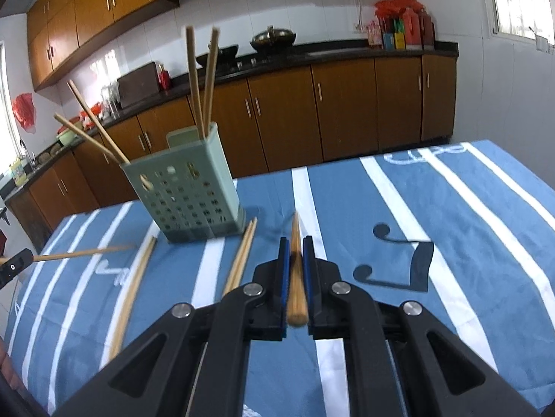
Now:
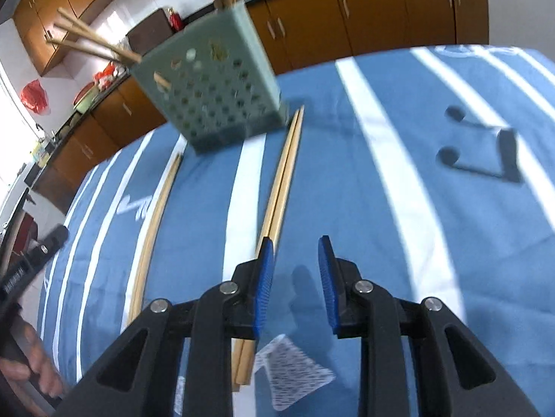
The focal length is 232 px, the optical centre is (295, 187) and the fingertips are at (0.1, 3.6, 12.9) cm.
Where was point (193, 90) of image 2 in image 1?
[170, 195]
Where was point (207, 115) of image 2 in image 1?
[179, 215]
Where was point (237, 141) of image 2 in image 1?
[202, 240]
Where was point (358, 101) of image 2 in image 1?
[300, 217]
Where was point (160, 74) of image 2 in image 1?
[145, 177]
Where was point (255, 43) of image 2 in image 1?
[222, 166]
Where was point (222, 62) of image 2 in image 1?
[194, 180]
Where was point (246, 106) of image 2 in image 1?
[211, 215]
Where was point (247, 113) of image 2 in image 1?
[211, 220]
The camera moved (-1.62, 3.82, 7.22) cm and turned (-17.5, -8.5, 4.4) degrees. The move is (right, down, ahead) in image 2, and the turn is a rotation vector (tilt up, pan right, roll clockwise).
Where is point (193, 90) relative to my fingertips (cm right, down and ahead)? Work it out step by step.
In image 1: (170, 195)
Lens distortion: too large to triangulate
Depth by eye ≈ 20.9 cm
Right of the camera ≈ -10.6 cm
Down from the camera ≈ -10.1 cm
Offset = (right, down, depth) - fingertips = (-10.6, -10.1, 20.9) - (0.1, 3.6, 12.9) = (-10.7, -13.7, 8.0) cm
Between the fingers? no
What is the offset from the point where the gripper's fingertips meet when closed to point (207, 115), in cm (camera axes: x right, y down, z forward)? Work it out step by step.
In image 1: (179, 215)
Lens distortion: too large to triangulate
Depth by eye ≈ 23.8 cm
Right of the camera ≈ -9.9 cm
Down from the camera ≈ -8.1 cm
Offset = (right, down, depth) - fingertips = (-9.9, -8.1, 23.8) - (0.1, 3.6, 12.9) = (-10.0, -11.7, 10.9) cm
Between the fingers? no
